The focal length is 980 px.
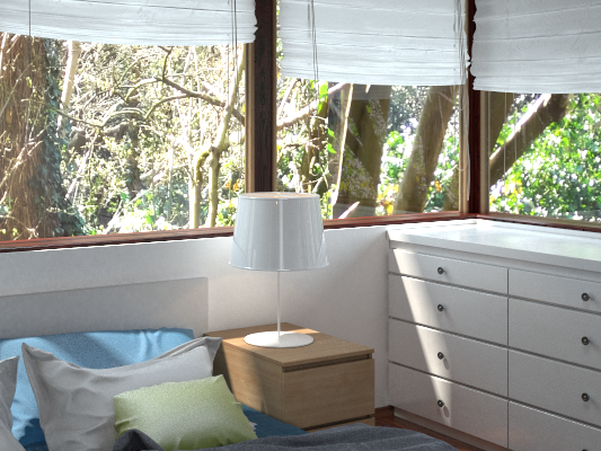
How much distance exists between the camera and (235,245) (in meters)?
3.93

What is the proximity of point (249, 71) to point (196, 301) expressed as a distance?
41.5 inches

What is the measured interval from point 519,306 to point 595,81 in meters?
1.13

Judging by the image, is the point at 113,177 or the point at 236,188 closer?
the point at 113,177

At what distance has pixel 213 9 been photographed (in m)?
4.21

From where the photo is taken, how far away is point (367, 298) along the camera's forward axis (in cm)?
471

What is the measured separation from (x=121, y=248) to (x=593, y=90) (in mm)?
2214

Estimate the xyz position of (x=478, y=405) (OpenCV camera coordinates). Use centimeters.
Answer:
(75, 75, 432)

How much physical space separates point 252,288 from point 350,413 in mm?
748

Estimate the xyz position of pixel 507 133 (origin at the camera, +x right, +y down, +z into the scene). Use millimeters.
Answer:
(1047, -470, 5027)

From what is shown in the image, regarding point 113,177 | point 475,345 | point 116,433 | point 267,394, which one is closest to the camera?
point 116,433

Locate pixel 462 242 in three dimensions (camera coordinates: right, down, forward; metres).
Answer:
(0.70, 0.07, 4.33)

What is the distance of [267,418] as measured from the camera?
3.73m

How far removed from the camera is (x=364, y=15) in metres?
4.70

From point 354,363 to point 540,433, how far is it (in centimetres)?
81

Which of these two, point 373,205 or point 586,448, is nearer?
point 586,448

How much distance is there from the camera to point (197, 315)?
13.6ft

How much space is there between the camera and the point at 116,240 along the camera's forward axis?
395cm

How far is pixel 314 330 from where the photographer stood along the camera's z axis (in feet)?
13.9

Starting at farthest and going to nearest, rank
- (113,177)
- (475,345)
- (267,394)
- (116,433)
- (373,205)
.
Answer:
(373,205) → (475,345) → (113,177) → (267,394) → (116,433)

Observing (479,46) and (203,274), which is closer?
(203,274)

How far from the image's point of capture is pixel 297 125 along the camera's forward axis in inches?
179

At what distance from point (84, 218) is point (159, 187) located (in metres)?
0.36
